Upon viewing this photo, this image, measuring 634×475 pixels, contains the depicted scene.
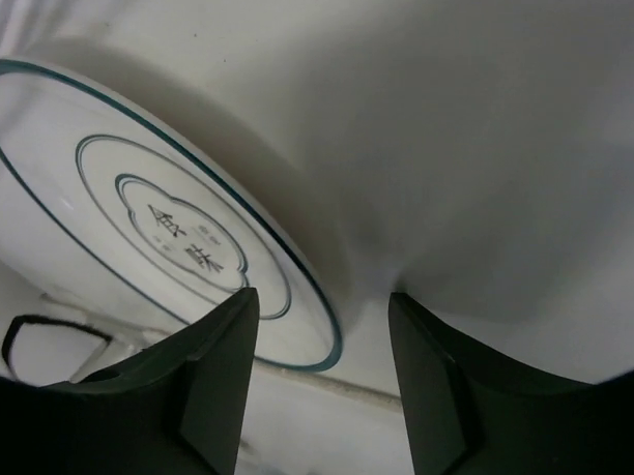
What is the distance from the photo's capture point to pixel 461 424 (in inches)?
2.76

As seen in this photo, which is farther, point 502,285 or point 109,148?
point 109,148

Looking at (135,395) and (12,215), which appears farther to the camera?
(12,215)

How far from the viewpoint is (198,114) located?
125 millimetres

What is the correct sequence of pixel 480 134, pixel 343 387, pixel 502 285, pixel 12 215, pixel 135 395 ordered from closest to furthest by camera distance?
pixel 135 395, pixel 480 134, pixel 502 285, pixel 343 387, pixel 12 215

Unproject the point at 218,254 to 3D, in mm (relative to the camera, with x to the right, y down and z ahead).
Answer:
(-45, 8, 187)

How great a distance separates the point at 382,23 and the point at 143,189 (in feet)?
0.437

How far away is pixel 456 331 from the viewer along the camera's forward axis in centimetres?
10.1

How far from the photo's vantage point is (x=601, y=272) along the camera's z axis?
9.4cm

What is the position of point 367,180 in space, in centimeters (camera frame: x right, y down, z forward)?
(1.4, -1.6, 11.1)

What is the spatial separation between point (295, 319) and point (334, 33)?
137 millimetres

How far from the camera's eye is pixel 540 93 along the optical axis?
0.073 meters

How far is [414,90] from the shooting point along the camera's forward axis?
85mm

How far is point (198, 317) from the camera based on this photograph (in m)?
0.271

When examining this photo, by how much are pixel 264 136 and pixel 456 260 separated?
0.217 ft

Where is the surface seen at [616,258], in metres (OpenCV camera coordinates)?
(0.068, 0.005, 0.089)

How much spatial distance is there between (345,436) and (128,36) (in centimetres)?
31.0

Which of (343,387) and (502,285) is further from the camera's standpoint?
(343,387)

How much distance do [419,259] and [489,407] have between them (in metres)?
0.069

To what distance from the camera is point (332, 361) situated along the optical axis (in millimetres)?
214

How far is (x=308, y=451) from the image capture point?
0.456 m

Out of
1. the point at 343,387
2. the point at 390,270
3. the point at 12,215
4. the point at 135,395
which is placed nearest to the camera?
the point at 135,395
